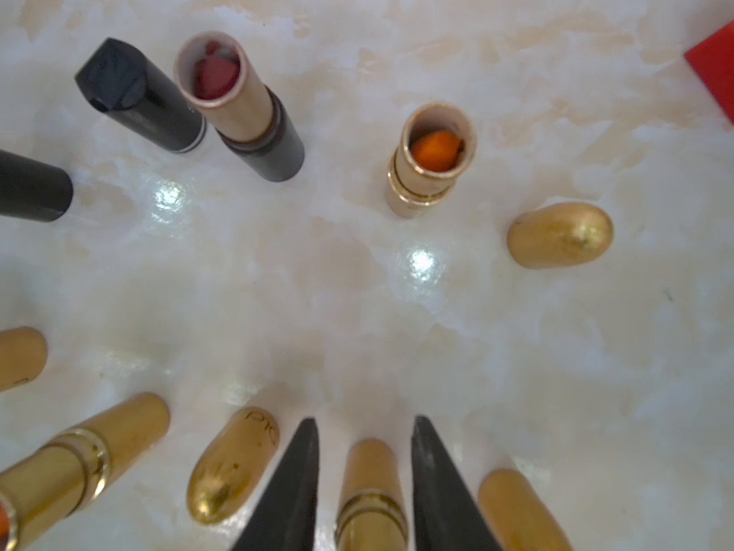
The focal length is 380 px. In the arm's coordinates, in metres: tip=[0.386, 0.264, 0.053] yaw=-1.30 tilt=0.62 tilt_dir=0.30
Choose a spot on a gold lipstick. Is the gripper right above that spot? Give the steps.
Gold lipstick: at (0, 516)
Going straight down, the gripper lands at: (368, 400)
Error right in the picture ≈ -0.077 m
Error up in the picture ≈ -0.009 m
Picture right, in the arm's axes = (cos(yaw), sin(yaw)) = (cos(-1.30), sin(-1.30)) = (0.267, -0.964)
Picture up, in the arm's axes = (-sin(yaw), cos(yaw)) = (0.964, 0.267)
Move = error right · picture right + error up · picture up = -0.077 · (0.267, -0.964) + (-0.009) · (0.964, 0.267) = (-0.029, 0.072) m
Goal = tip + move = (0.386, 0.264) + (-0.029, 0.072) = (0.357, 0.336) m
Distance to move = √((-0.029)² + 0.072²) = 0.078 m
Lined up (within 0.02 m)? 0.078 ≥ 0.02, so no
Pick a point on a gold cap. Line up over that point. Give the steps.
Gold cap: at (231, 466)
Going straight down, the gripper lands at: (368, 400)
Error right in the picture ≈ -0.038 m
Error up in the picture ≈ -0.008 m
Picture right, in the arm's axes = (cos(yaw), sin(yaw)) = (cos(-1.30), sin(-1.30)) = (0.267, -0.964)
Picture up, in the arm's axes = (-sin(yaw), cos(yaw)) = (0.964, 0.267)
Move = error right · picture right + error up · picture up = -0.038 · (0.267, -0.964) + (-0.008) · (0.964, 0.267) = (-0.018, 0.034) m
Goal = tip + move = (0.386, 0.264) + (-0.018, 0.034) = (0.368, 0.298) m
Distance to move = √((-0.018)² + 0.034²) = 0.038 m
Lined up already (within 0.02 m)? 0.038 ≥ 0.02, so no
